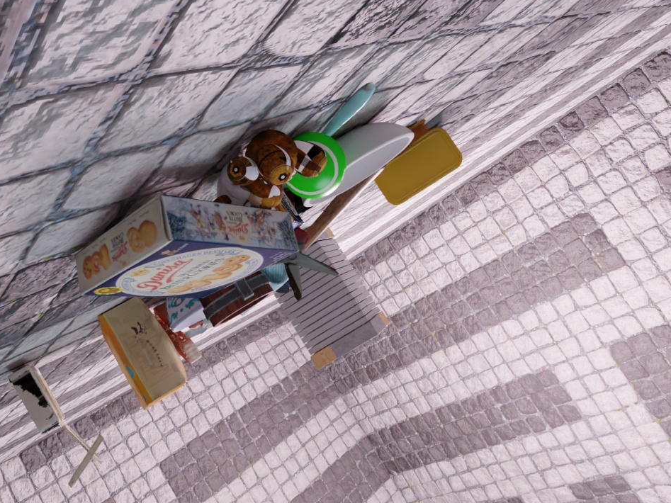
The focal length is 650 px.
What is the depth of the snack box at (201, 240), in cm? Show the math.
Endpoints: (81, 249), (298, 249)
True size ~ 19.4 cm
Size in pixels = 298 - 81 = 217 px
Depth = focal length * true size / size in pixels = 650 * 19.4 / 217 = 58.1 cm
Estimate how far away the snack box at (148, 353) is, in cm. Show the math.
Endpoints: (116, 305), (168, 395)
True size ~ 15.9 cm
Size in pixels = sqrt((168 - 116)**2 + (395 - 305)**2) = 104 px
Depth = focal length * true size / size in pixels = 650 * 15.9 / 104 = 99.4 cm
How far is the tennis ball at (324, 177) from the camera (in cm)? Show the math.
Endpoints: (315, 132), (315, 199)
True size ~ 6.6 cm
Size in pixels = 199 - 132 = 67 px
Depth = focal length * true size / size in pixels = 650 * 6.6 / 67 = 64.0 cm
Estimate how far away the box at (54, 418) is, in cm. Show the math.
Endpoints: (11, 363), (78, 480)
True size ~ 19.4 cm
Size in pixels = sqrt((78 - 11)**2 + (480 - 363)**2) = 135 px
Depth = focal length * true size / size in pixels = 650 * 19.4 / 135 = 93.4 cm
